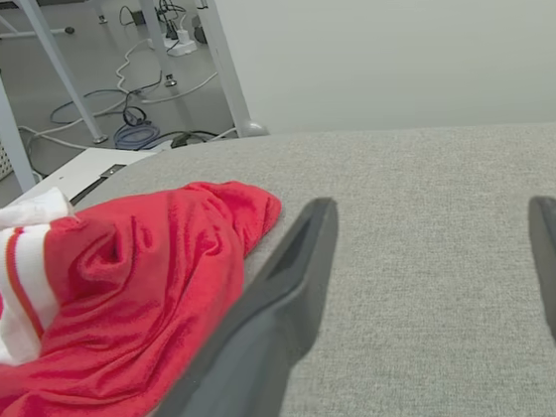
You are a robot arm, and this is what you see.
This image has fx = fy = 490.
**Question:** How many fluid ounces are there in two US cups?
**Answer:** 16 US fluid ounces

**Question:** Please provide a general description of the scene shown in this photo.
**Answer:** The photo shows a grey, fabric-like surface with a crumpled piece of red and white cloth lying on the left side. Dark gripper fingers extend into the view from the lower part and the right edge. In the background, a pale panel stands at the upper right, and cables lie on the floor near some metal legs at the upper left.

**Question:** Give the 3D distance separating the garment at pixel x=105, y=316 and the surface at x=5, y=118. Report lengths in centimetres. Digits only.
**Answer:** 99.1

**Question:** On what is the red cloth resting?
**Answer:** The red cloth is resting on the grey, fabric-like surface.

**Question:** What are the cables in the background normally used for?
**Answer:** Cables of this kind are normally used to carry electrical power or data between devices.

